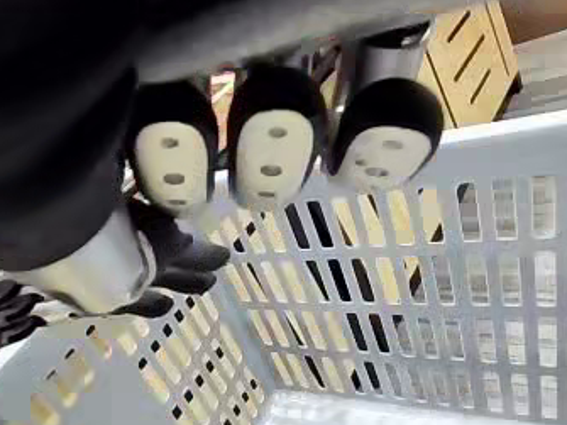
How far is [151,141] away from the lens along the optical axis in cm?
8.7

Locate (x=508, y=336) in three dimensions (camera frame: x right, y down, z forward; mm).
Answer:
(125, 71, 323)

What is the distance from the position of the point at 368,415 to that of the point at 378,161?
1.006 ft

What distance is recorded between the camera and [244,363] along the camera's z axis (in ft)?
1.28

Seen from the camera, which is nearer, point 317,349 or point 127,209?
point 127,209

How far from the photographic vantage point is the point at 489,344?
0.33 meters

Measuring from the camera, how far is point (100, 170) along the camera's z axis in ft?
0.23

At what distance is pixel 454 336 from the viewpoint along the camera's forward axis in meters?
0.33

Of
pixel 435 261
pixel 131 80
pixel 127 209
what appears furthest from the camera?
pixel 435 261

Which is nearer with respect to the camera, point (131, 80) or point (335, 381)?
point (131, 80)

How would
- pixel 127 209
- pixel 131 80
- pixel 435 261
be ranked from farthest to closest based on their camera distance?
pixel 435 261 > pixel 127 209 > pixel 131 80

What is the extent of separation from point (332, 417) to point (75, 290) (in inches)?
12.67

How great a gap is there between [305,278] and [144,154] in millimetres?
266

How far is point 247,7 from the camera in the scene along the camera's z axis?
2.53 inches

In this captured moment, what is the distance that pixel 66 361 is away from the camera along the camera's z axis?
25.2 cm

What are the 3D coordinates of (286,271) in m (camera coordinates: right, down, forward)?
(0.001, 0.040, 0.349)

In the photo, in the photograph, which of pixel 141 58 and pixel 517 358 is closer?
pixel 141 58

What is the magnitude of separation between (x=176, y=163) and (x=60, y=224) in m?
0.03

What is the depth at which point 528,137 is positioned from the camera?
0.25 metres

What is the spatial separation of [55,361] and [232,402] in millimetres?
164

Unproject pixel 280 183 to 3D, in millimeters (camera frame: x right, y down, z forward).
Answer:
(-1, -6, 103)

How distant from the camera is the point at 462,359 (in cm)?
33.1

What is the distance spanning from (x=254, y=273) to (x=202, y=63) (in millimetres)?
291
